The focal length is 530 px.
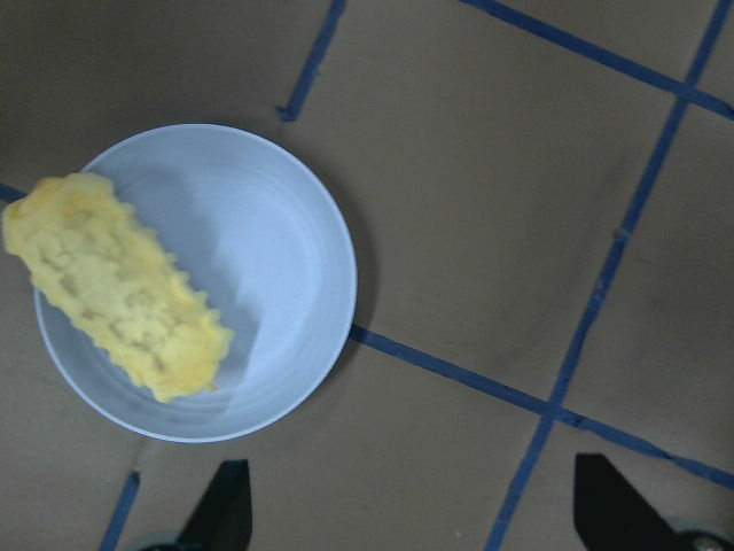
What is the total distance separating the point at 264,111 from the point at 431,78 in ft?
0.38

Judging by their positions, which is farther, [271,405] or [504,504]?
[504,504]

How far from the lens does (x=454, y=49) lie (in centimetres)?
36.1

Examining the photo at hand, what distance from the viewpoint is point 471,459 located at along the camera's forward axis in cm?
37.0

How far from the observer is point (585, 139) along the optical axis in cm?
36.5

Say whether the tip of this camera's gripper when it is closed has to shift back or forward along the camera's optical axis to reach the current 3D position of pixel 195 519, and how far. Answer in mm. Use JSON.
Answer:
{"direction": "back", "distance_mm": 46}

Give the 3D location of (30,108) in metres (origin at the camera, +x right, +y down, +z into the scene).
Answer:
(-0.226, -0.111, 0.354)

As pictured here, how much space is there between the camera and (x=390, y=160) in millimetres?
362

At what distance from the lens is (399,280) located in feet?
1.20

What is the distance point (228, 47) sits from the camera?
357mm

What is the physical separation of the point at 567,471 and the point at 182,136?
34.4 cm

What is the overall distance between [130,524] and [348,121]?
0.31 meters

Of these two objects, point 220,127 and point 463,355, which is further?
point 463,355

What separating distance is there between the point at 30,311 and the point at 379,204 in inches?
9.71

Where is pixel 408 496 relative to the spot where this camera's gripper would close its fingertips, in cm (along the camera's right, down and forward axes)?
(1.6, 9.5, 20.9)

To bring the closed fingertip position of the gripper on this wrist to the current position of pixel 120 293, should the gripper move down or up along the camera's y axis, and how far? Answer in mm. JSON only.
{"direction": "up", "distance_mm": 47}

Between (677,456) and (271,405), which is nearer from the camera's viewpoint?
(271,405)

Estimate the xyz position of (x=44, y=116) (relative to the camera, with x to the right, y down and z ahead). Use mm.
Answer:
(-217, -106, 354)

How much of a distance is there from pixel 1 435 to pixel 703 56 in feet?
1.79

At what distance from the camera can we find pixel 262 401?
13.78 inches

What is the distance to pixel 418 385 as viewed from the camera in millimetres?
367

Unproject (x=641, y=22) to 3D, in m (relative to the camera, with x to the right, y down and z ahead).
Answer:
(0.187, -0.174, 0.364)

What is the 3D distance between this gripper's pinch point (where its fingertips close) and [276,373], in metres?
0.21

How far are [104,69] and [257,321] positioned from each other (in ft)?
0.65

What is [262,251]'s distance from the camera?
359 mm
